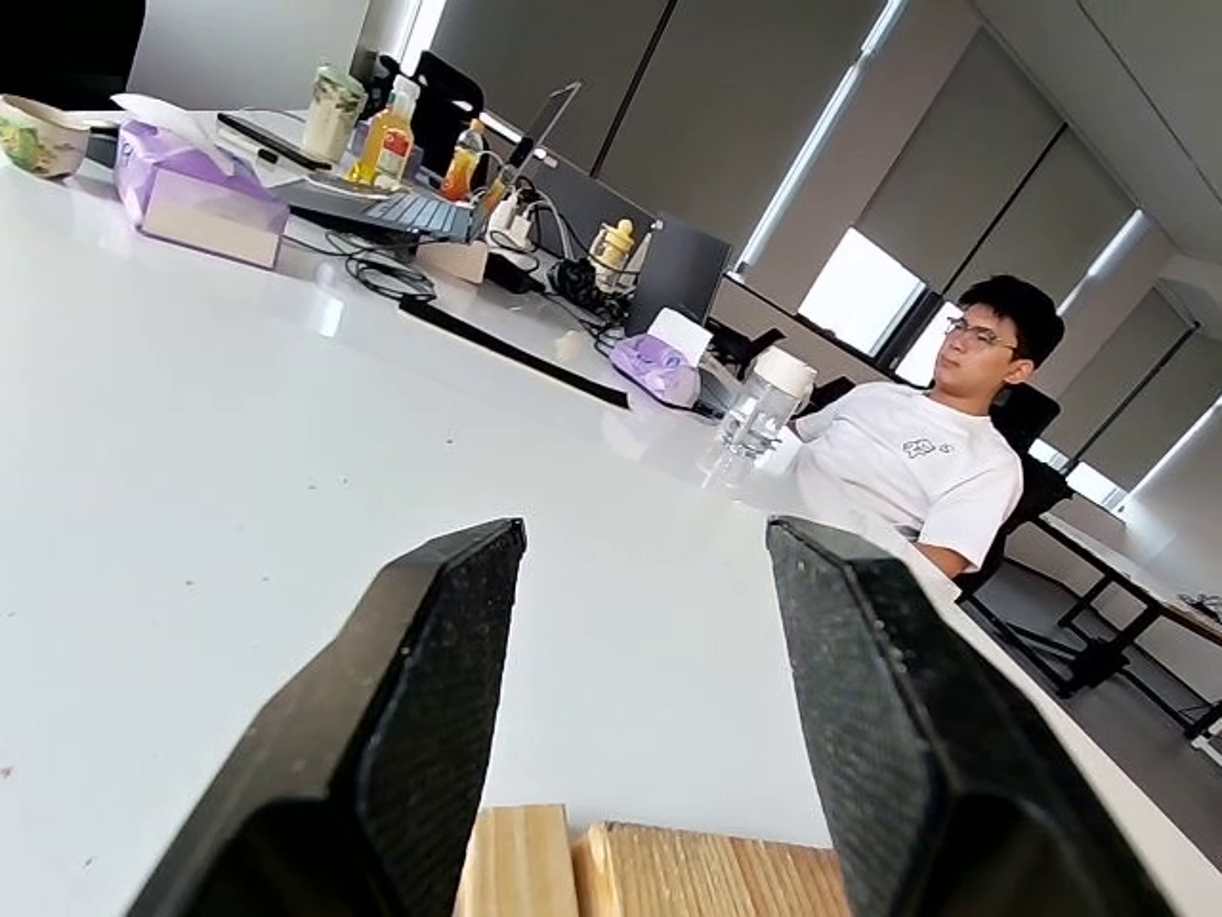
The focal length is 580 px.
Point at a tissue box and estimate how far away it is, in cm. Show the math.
Position in the image: (193, 201)
Edges: (182, 244), (211, 143)
Span in pixels = sqrt((211 - 182)**2 + (244 - 143)**2) = 105 px
Actual span ~ 8.0 cm
Distance = focal length * actual span / span in pixels = 580 * 8.0 / 105 = 44.2 cm
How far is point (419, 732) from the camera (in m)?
0.062
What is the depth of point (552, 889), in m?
0.172
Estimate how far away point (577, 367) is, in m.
0.777
